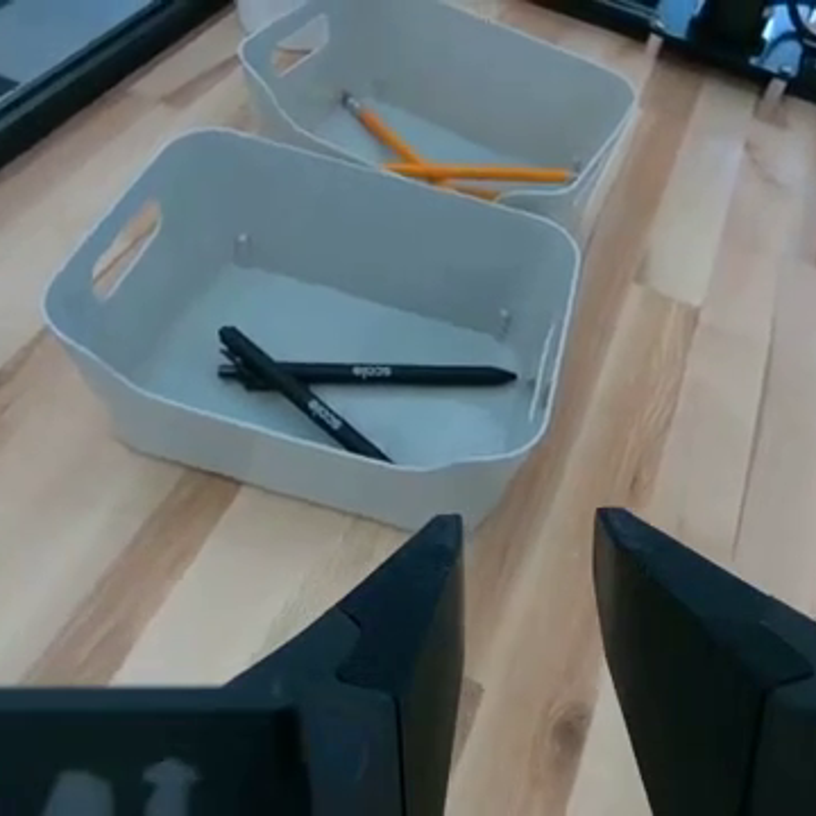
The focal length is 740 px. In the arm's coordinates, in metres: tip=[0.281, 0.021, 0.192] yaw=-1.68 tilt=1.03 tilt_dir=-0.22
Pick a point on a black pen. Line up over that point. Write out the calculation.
Black pen: pixel (248, 352)
Going straight down, the gripper lands at: (384, 808)
Gap right in the image ≈ -0.078 m
Gap up in the image ≈ 0.184 m
Image right, in the arm's axes = (cos(yaw), sin(yaw)) = (cos(-1.68), sin(-1.68)) = (-0.109, -0.994)
Image up, in the arm's axes = (-sin(yaw), cos(yaw)) = (0.994, -0.109)
Move = gap right * image right + gap up * image up = -0.078 * (-0.109, -0.994) + 0.184 * (0.994, -0.109) = (0.191, 0.057) m
Target = tip + move = (0.281, 0.021) + (0.191, 0.057) = (0.472, 0.078) m
Length of the move = sqrt(0.191^2 + 0.057^2) = 0.199 m
Lined up before the move (within 0.02 m)? 0.199 >= 0.02, so no
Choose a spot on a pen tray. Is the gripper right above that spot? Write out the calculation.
Pen tray: pixel (266, 239)
Going straight down, the gripper lands at: (384, 808)
Gap right in the image ≈ -0.082 m
Gap up in the image ≈ 0.256 m
Image right, in the arm's axes = (cos(yaw), sin(yaw)) = (cos(-1.68), sin(-1.68)) = (-0.109, -0.994)
Image up, in the arm's axes = (-sin(yaw), cos(yaw)) = (0.994, -0.109)
Move = gap right * image right + gap up * image up = -0.082 * (-0.109, -0.994) + 0.256 * (0.994, -0.109) = (0.263, 0.054) m
Target = tip + move = (0.281, 0.021) + (0.263, 0.054) = (0.544, 0.075) m
Length of the move = sqrt(0.263^2 + 0.054^2) = 0.268 m
Lined up (within 0.02 m)? 0.268 >= 0.02, so no
